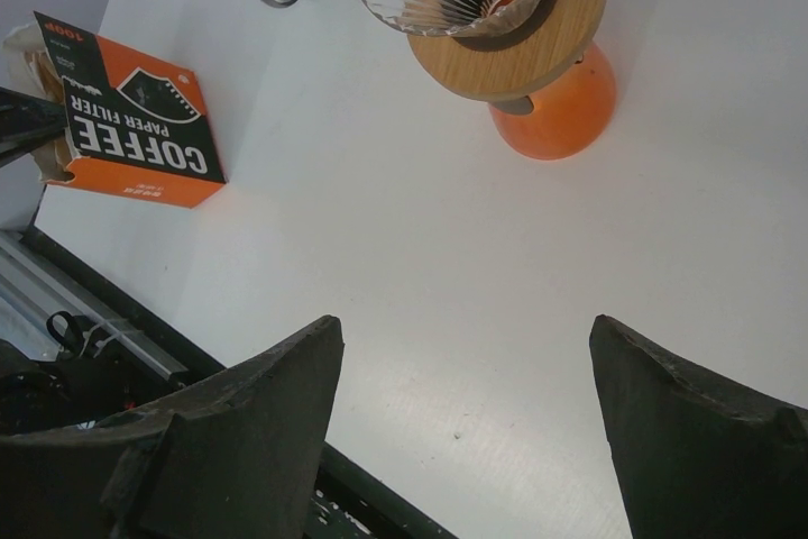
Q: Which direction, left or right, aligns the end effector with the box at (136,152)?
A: Left.
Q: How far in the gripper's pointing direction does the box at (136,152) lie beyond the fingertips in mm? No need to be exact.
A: 243mm.
